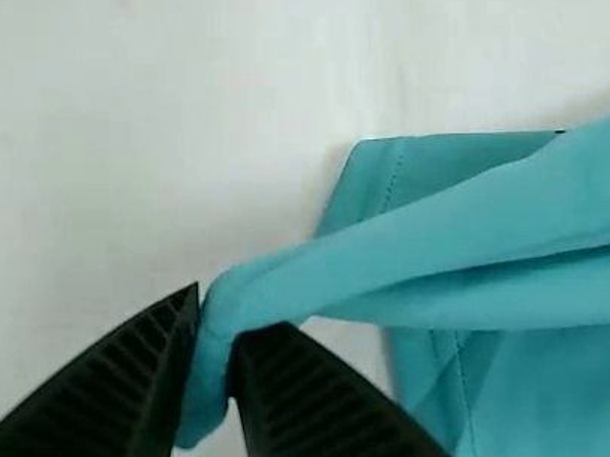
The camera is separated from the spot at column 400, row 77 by 24.9 cm.
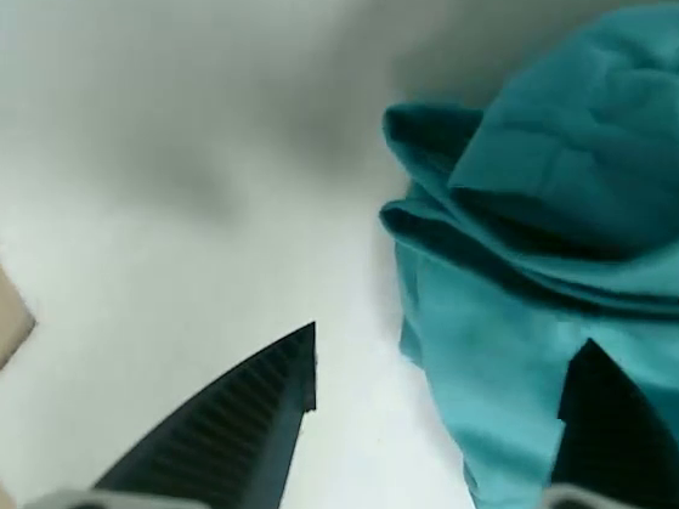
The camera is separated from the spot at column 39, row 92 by 12.9 cm.
